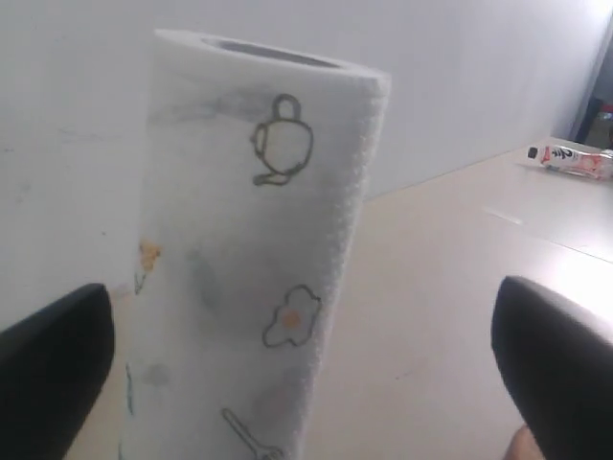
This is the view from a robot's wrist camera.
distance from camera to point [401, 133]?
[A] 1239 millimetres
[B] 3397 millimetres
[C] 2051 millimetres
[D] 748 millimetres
D
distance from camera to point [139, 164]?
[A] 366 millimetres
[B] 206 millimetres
A
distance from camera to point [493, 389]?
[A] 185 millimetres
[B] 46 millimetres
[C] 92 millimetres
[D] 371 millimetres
D
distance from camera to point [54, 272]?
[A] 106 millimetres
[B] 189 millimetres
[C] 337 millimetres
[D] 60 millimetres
C
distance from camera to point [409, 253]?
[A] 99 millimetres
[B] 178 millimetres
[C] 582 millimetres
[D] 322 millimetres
C
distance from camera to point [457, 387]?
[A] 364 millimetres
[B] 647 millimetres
A
